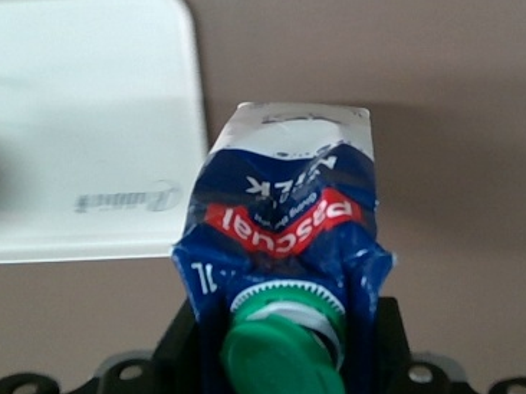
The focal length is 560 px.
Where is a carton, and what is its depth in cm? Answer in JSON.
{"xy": [283, 223], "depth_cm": 16.8}
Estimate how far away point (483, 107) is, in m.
0.43
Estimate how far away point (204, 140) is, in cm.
43.6
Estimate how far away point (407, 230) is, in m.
0.46
